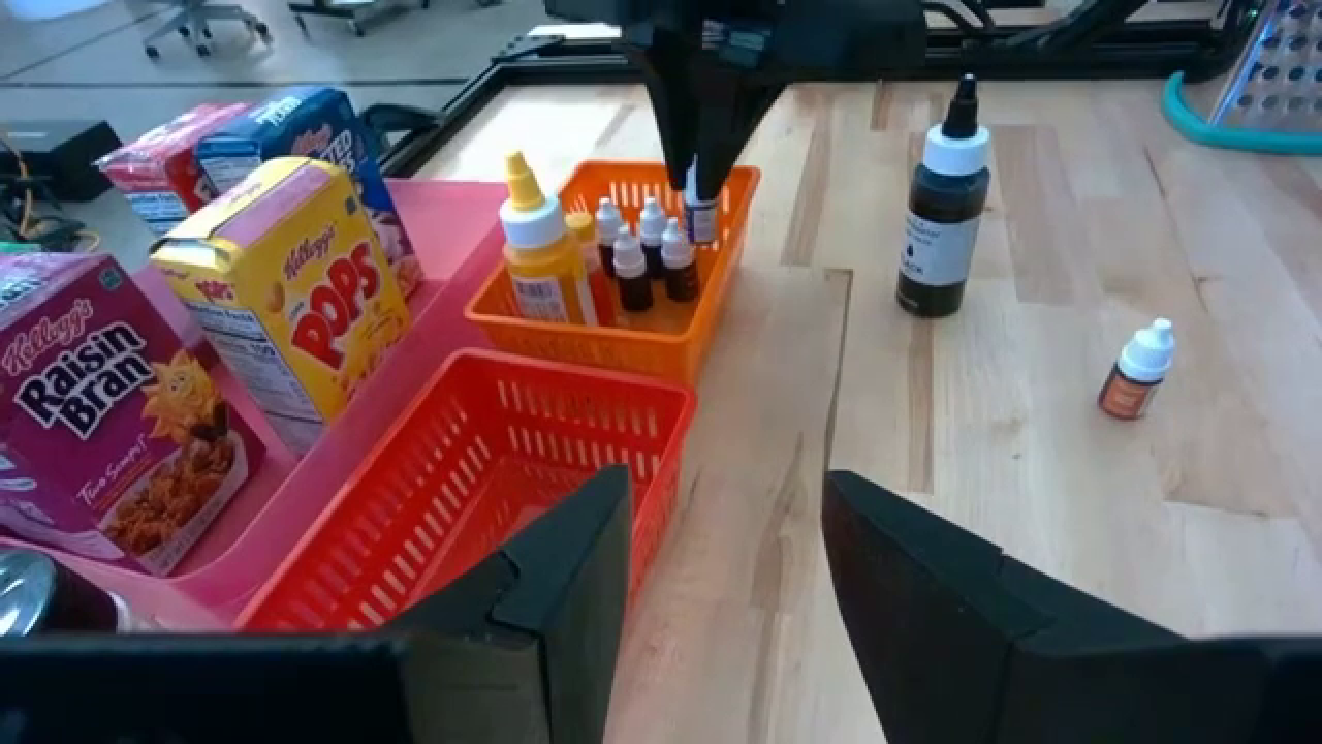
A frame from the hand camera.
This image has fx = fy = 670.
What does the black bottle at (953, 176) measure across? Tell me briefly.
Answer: Around 0.033 m across.
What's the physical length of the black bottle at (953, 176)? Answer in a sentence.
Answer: It's about 0.117 m long.
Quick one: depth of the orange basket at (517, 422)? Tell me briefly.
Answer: Around 0.301 m.
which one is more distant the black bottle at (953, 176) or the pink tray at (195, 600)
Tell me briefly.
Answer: Farther: the black bottle
